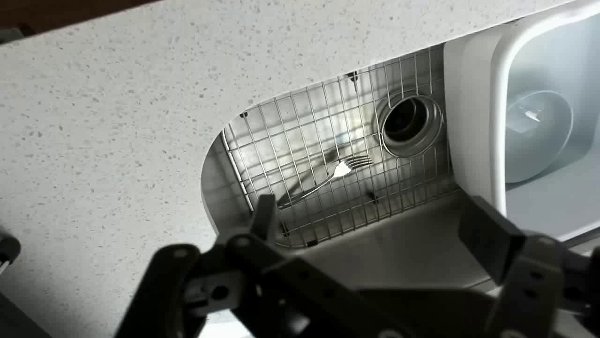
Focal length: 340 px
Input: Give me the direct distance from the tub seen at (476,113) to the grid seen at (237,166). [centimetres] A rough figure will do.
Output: 32
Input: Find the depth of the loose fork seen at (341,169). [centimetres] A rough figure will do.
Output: 54
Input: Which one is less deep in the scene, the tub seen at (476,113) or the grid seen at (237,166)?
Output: tub
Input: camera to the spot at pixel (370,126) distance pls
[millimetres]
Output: 523
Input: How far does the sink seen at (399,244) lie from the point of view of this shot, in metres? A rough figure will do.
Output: 0.52
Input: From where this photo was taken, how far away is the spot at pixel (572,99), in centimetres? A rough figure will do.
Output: 55
